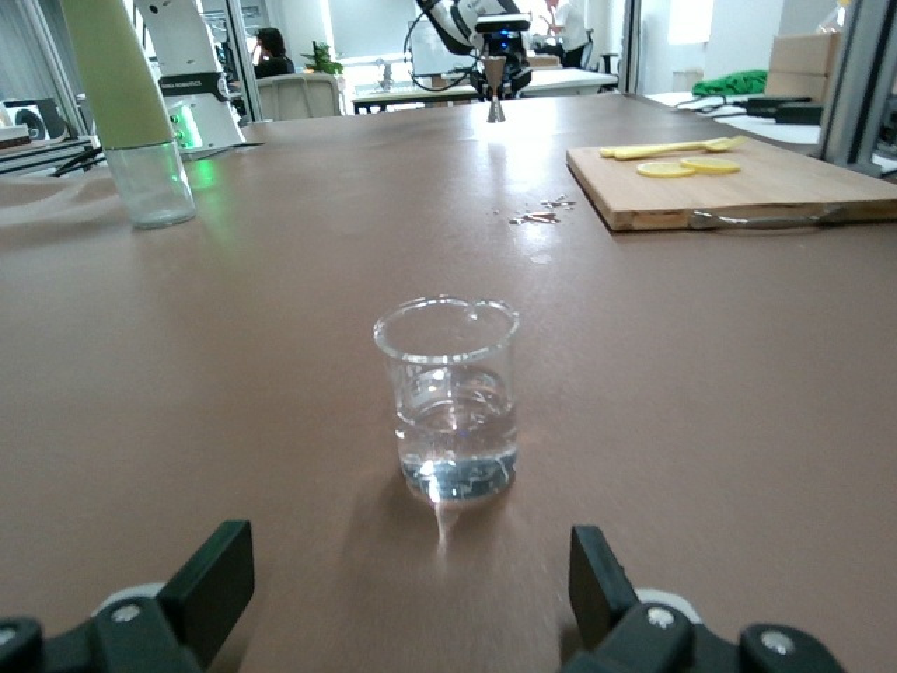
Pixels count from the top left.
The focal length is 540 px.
To line up with the cup at (453, 452), the gripper must shift right.
To aim directly at the cup at (453, 452), the end effector must shift, in its own camera frame, up.
The cup at (453, 452) is at a depth of 20.1cm.
